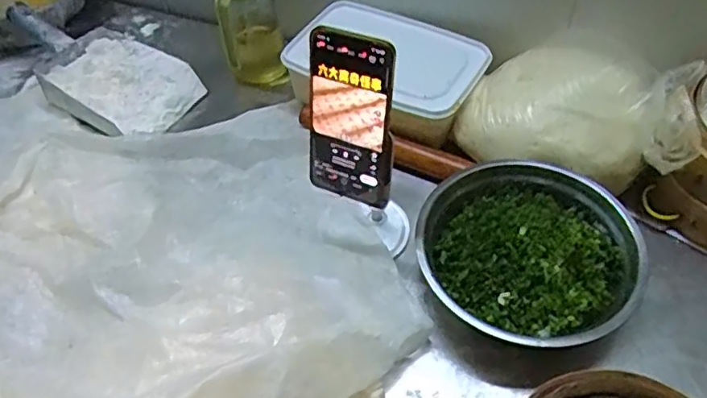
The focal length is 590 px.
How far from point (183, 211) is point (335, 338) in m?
0.232

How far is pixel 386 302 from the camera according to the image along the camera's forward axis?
54.1 centimetres

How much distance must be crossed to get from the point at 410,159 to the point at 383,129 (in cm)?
17.0

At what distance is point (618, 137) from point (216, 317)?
0.427m

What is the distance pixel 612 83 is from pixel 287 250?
36.6 cm

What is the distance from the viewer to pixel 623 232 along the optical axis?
568 mm

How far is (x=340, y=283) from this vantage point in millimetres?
554

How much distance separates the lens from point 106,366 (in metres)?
0.505

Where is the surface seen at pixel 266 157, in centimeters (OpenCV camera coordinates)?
(-10.5, -5.0, 71.3)

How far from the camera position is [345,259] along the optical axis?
0.597 meters

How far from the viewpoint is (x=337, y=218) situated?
0.651 metres

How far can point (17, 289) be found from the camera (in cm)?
55.9

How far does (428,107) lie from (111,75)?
17.19 inches

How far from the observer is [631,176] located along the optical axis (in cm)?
60.7

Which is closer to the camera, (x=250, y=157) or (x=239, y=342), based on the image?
(x=239, y=342)

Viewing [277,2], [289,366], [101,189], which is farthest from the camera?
[277,2]

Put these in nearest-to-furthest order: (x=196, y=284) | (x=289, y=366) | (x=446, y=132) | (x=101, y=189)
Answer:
(x=289, y=366)
(x=196, y=284)
(x=101, y=189)
(x=446, y=132)

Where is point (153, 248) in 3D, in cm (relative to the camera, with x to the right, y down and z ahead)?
(-19.3, 4.8, 57.3)

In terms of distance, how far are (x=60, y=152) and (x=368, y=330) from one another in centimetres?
38.0

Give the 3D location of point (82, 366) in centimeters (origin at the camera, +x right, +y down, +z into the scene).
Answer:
(-23.5, 14.5, 51.4)

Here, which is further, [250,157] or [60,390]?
[250,157]

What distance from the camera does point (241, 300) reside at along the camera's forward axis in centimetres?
52.2

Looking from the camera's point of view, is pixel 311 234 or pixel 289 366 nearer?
pixel 289 366
